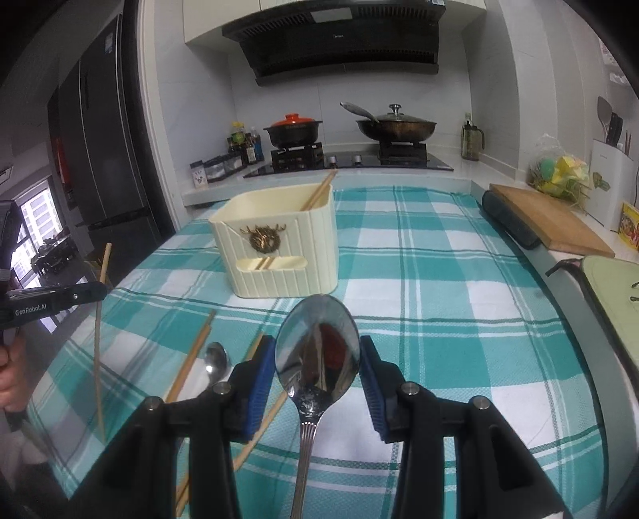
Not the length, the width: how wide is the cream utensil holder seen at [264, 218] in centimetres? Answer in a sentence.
The breadth of the cream utensil holder seen at [264, 218] is about 15.3 cm.

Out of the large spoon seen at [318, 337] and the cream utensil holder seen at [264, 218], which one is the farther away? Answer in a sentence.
Of the two, the large spoon seen at [318, 337] and the cream utensil holder seen at [264, 218], the farther is the cream utensil holder.

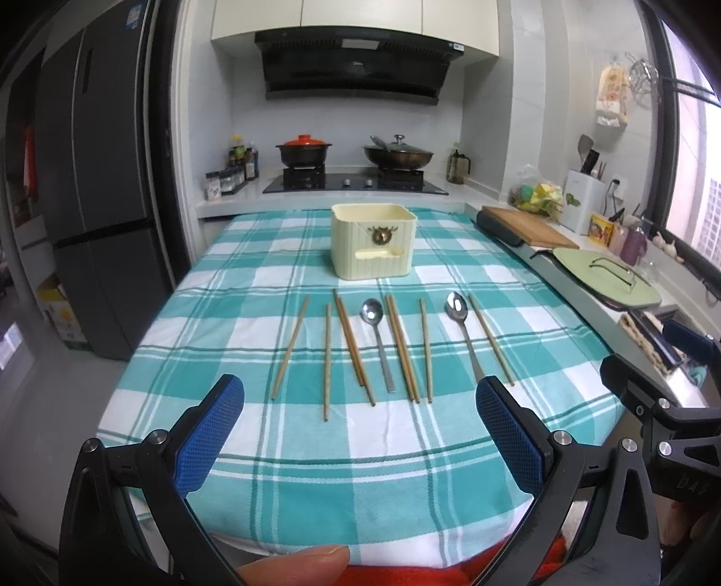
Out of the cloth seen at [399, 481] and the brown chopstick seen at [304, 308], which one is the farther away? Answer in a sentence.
Of the two, the cloth seen at [399, 481] and the brown chopstick seen at [304, 308], the farther is the brown chopstick.

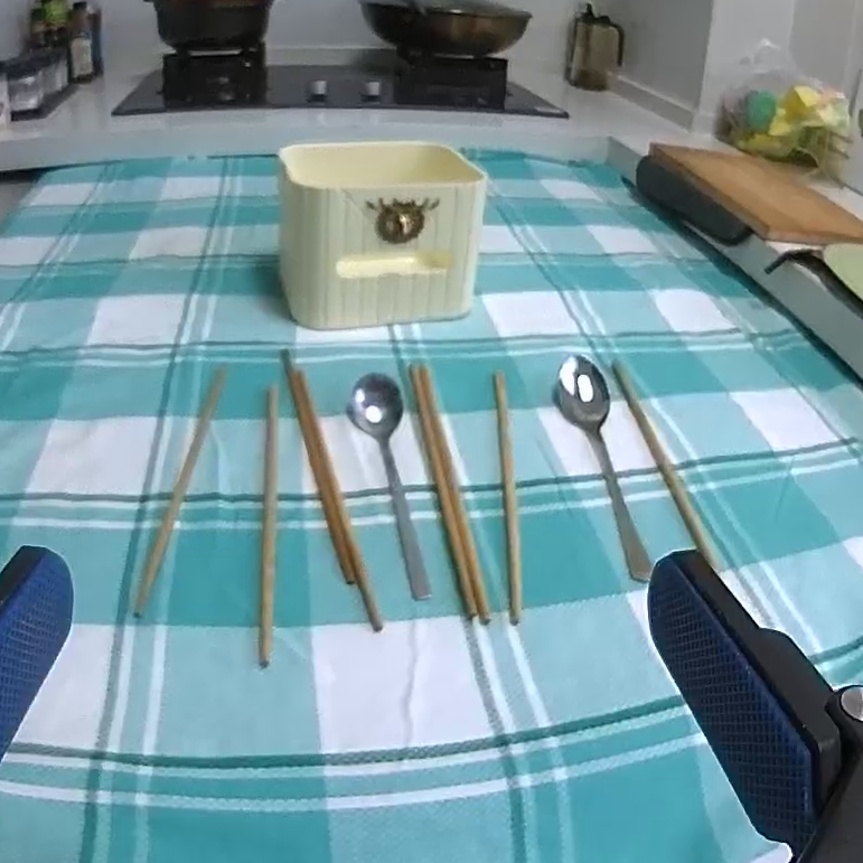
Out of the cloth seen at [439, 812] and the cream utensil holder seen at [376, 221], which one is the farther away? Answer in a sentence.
Of the two, the cloth seen at [439, 812] and the cream utensil holder seen at [376, 221], the farther is the cream utensil holder.

